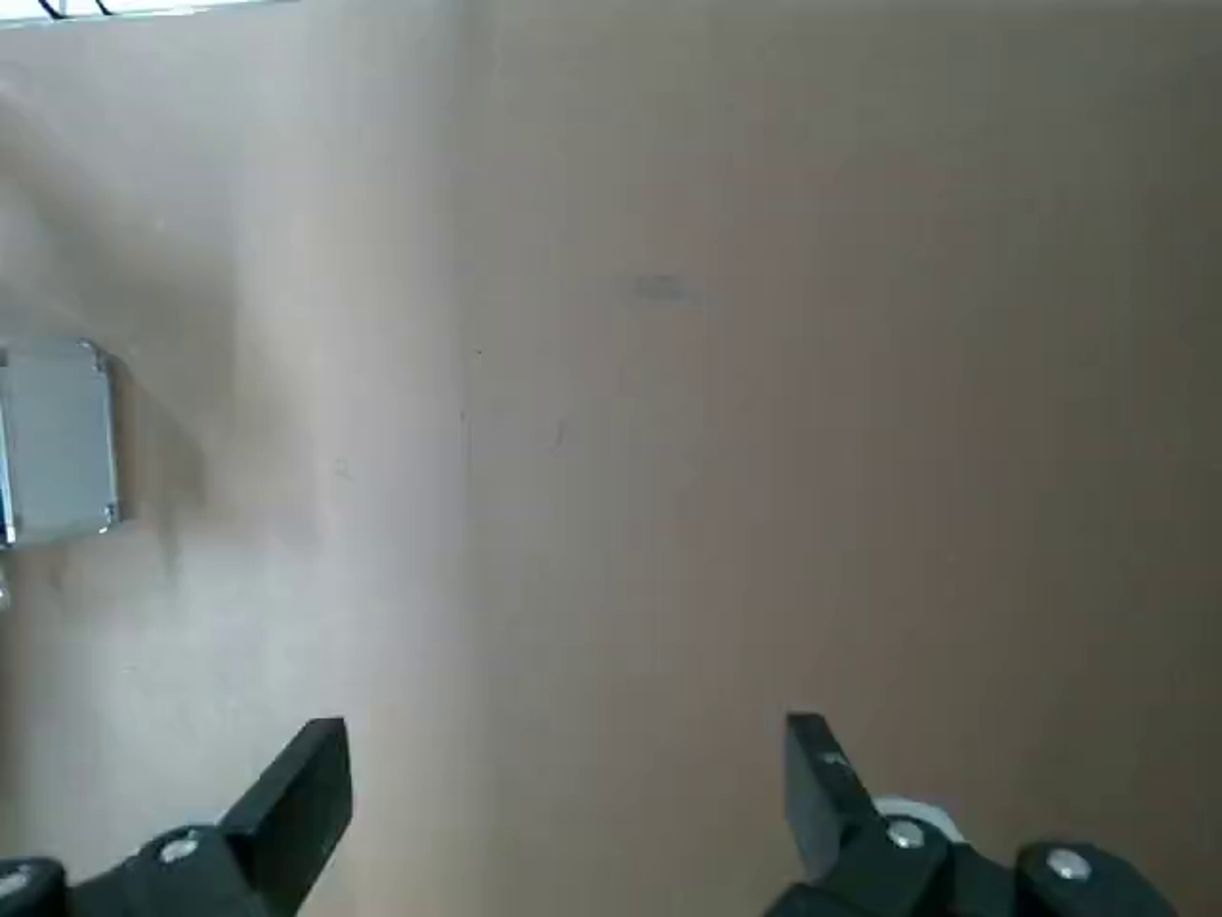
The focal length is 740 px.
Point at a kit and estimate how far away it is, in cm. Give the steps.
Position in the image: (60, 467)
Edge pixels: (60, 339), (60, 537)
Size in pixels = 537 - 339 = 198 px
Actual size ≈ 15.8 cm
Depth = focal length · actual size / size in pixels = 740 · 15.8 / 198 = 59.1 cm
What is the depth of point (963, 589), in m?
0.625
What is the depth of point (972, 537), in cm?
62.2
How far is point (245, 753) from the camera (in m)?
0.662
